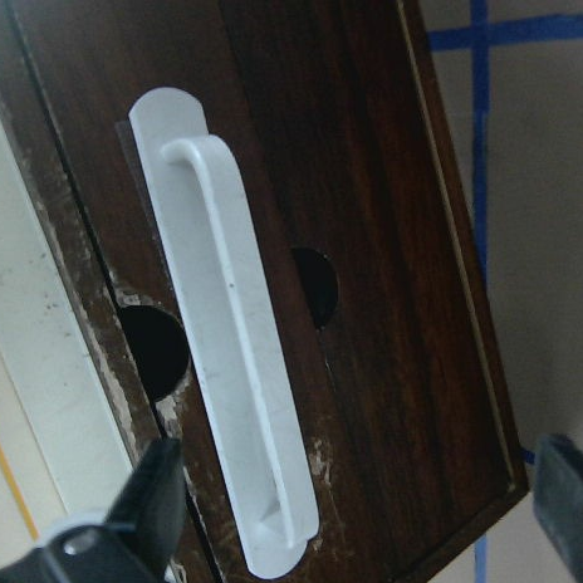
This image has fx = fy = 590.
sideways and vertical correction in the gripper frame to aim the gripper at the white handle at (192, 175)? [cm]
6.0 centimetres left, 7.1 centimetres up

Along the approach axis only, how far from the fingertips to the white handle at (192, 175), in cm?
7.8 centimetres

